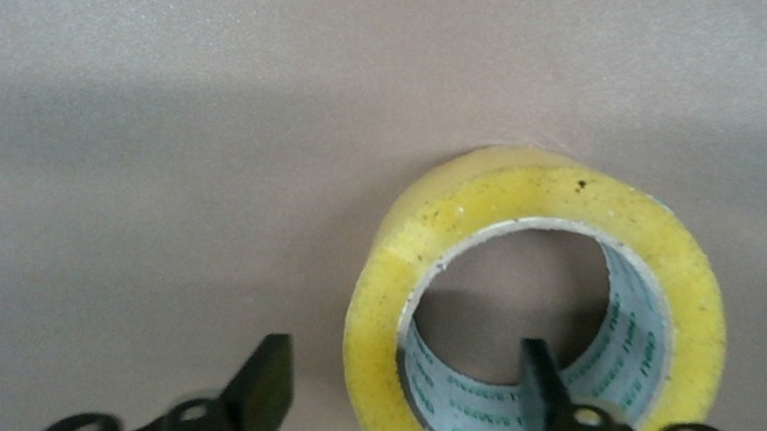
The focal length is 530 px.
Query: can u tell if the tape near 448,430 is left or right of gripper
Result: right
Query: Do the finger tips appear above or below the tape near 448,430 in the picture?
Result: above
